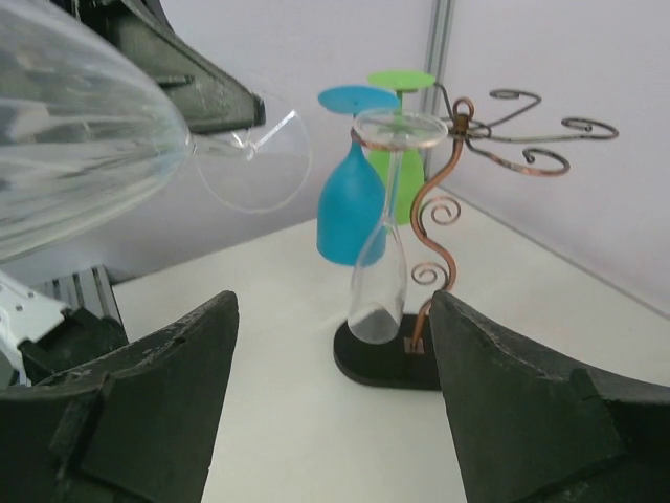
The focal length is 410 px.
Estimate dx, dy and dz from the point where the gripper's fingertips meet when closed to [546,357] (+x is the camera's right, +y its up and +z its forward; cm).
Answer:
(4.7, -0.6, -6.2)

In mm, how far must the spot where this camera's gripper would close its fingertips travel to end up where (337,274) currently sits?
554

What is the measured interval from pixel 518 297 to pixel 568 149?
27.8 centimetres

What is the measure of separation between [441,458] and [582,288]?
1.361 ft

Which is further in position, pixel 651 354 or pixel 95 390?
pixel 651 354

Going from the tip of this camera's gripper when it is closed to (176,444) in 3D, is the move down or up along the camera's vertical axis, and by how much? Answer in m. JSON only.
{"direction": "down", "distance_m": 0.026}

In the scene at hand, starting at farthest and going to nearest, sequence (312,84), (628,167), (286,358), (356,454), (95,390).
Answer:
(312,84) > (628,167) > (286,358) > (356,454) > (95,390)

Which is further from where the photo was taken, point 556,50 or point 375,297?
point 556,50

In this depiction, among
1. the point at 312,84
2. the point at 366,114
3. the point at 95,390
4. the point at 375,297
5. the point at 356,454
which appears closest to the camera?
the point at 95,390

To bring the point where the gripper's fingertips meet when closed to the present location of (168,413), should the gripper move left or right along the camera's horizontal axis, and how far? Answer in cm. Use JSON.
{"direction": "left", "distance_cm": 3.4}

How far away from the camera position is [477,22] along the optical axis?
77.5 centimetres

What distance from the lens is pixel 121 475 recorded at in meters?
0.07

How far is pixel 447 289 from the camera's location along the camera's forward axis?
1.605ft

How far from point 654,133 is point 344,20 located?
52.9 cm

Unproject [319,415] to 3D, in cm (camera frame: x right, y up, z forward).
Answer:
(-2.2, -19.7, 49.0)

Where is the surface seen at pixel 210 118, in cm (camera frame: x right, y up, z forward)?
(-6.0, 6.2, 19.2)

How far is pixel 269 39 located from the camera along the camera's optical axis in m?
0.68

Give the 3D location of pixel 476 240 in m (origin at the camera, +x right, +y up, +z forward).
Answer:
(0.268, 0.021, 0.791)

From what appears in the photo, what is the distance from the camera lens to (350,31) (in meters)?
0.74

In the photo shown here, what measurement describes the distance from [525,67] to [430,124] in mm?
546

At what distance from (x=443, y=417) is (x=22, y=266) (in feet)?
2.21

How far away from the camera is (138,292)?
656mm

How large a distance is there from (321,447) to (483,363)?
0.41 metres

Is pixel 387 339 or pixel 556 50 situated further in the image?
pixel 556 50

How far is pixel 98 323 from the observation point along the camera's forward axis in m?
0.42

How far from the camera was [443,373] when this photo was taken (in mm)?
130

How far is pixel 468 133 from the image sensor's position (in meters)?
0.37
